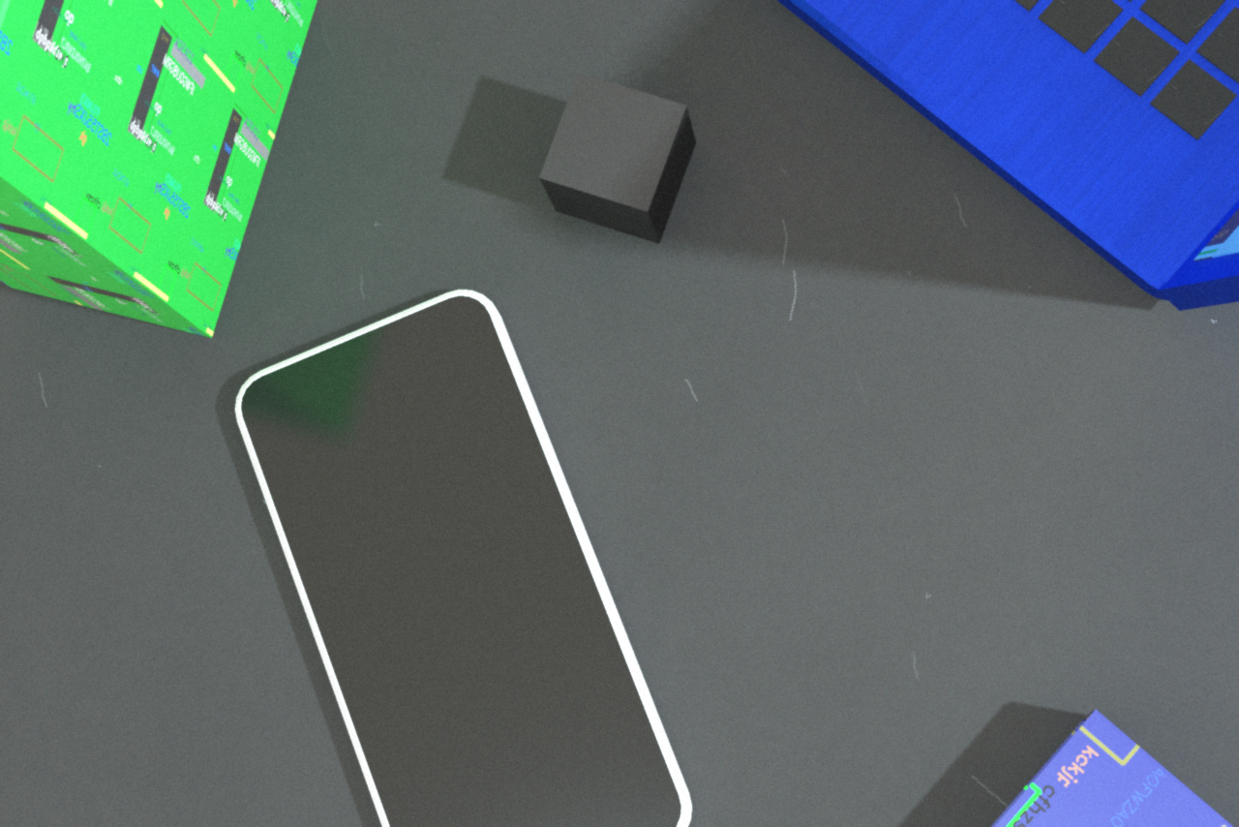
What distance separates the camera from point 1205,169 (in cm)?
56.4

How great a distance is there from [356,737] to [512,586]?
0.187 feet

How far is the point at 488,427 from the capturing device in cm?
57.8

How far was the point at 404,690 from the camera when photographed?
22.28 inches

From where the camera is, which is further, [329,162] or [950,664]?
[329,162]

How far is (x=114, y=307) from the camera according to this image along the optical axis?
0.593 m

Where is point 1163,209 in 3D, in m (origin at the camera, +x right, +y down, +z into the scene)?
(0.143, -0.054, 0.564)

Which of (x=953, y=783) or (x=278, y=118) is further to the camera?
(x=278, y=118)

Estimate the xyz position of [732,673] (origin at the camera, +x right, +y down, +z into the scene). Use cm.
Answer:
(3.0, 6.8, 56.5)

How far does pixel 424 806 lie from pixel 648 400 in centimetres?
12.3

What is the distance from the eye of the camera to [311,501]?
0.579 meters

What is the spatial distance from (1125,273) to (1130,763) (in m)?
0.131

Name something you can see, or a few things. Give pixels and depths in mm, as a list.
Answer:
- cube (619, 158): 565 mm

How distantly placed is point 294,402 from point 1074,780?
0.229m

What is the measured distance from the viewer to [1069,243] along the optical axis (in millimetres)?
577

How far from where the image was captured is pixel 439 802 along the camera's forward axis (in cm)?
55.9

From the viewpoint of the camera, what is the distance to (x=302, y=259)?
60.2cm
